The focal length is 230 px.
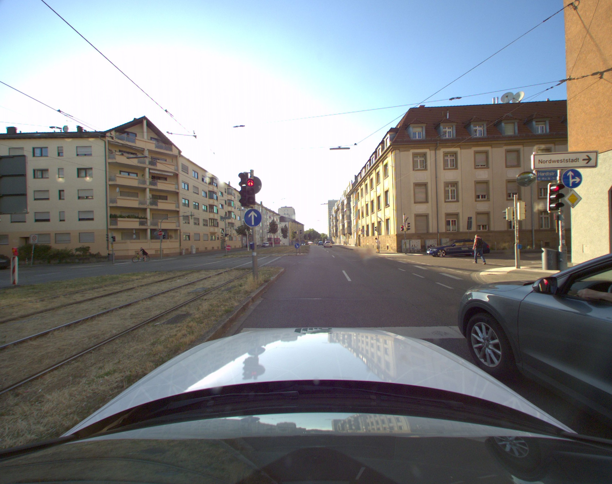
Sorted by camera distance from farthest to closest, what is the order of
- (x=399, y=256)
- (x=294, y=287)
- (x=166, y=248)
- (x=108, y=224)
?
(x=166, y=248) > (x=108, y=224) > (x=399, y=256) > (x=294, y=287)

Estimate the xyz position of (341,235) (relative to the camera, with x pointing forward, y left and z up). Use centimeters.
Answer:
(6993, -960, 153)

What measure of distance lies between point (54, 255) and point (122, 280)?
27346mm

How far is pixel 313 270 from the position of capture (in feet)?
37.8

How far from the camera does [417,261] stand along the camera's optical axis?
15318mm

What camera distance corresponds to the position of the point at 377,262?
1517cm

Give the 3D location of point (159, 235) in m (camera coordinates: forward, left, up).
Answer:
(27.89, 18.40, 0.56)

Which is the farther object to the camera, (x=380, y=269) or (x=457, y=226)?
(x=457, y=226)

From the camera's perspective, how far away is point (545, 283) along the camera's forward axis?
1975 mm

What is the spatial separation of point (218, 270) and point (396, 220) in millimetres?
19547

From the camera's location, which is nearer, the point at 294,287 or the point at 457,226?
the point at 294,287

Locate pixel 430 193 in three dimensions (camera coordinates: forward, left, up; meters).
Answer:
(24.92, -13.05, 5.06)

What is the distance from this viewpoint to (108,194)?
28943mm

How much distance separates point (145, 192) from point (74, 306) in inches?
1243

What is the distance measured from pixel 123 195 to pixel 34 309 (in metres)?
32.7

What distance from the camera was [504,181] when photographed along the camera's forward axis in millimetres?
24660

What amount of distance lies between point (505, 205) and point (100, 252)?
1917 inches

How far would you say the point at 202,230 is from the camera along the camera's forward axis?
141 ft

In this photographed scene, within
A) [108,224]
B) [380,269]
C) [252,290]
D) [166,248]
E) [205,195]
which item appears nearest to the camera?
[252,290]

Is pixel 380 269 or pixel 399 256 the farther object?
pixel 399 256

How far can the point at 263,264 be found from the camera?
579 inches

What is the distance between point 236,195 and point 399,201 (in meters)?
47.9

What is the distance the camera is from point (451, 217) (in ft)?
82.3
